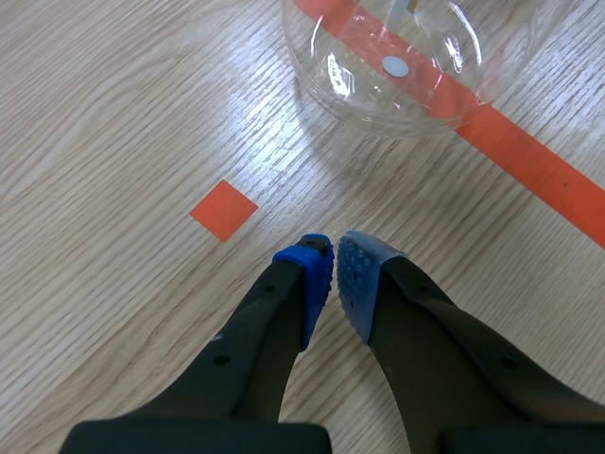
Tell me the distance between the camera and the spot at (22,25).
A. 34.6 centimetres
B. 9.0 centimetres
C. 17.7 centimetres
C
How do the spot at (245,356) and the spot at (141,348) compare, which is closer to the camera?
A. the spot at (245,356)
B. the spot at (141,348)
A
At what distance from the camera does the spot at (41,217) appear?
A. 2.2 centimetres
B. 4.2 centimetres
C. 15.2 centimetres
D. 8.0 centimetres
C
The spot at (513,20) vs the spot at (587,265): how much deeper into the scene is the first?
2.7 centimetres
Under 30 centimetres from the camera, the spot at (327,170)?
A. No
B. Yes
B
